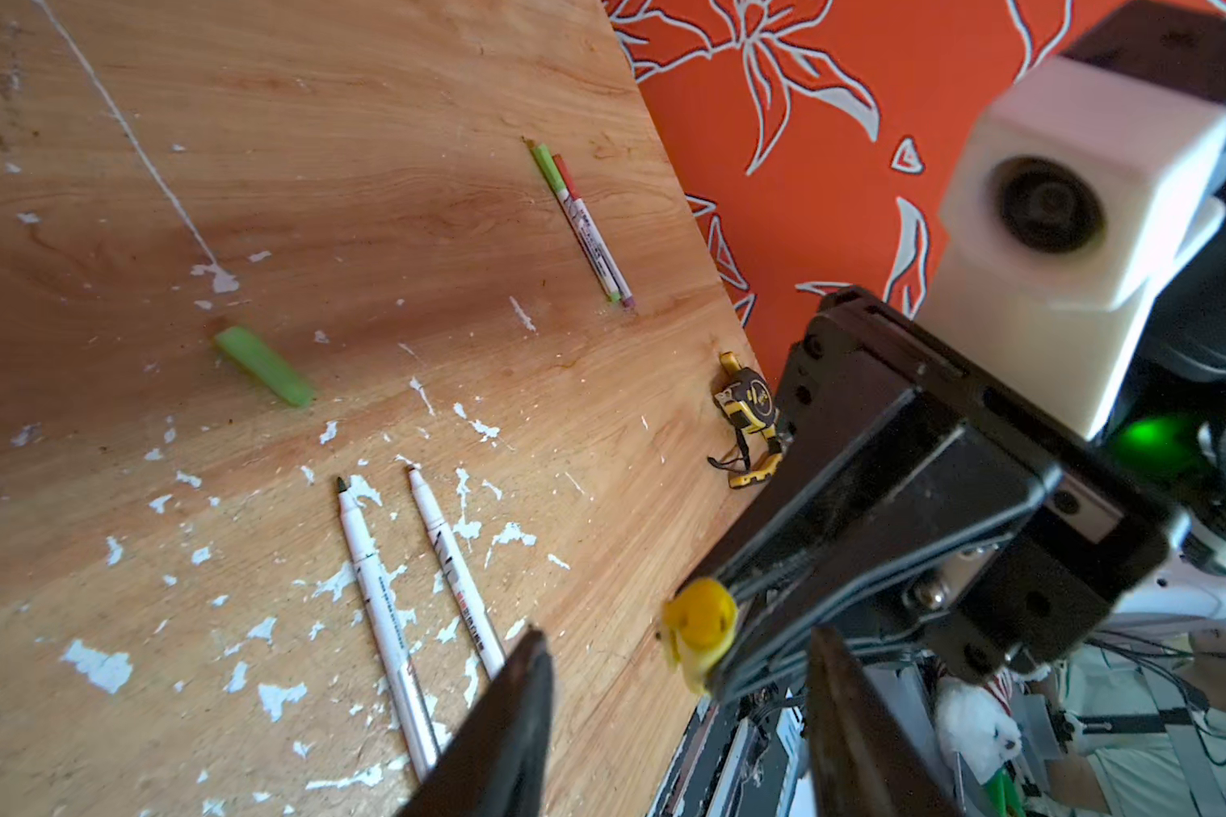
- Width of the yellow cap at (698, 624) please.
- I'd put it at 1.4 centimeters.
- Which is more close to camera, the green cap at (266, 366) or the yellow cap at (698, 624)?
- The yellow cap is closest.
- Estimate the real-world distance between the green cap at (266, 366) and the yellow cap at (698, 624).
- Close to 22.6 centimeters.
